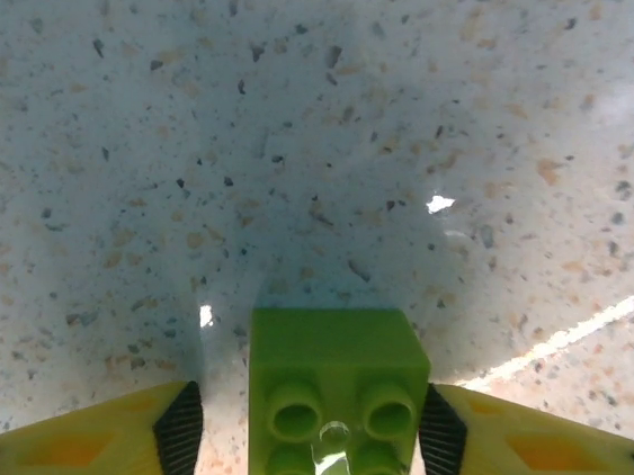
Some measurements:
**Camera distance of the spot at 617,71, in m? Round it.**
about 0.08 m

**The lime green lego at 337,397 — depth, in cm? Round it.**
about 8 cm

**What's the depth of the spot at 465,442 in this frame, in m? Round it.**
about 0.07 m

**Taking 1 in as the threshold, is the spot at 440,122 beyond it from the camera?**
yes

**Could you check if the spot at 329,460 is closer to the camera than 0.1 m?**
yes

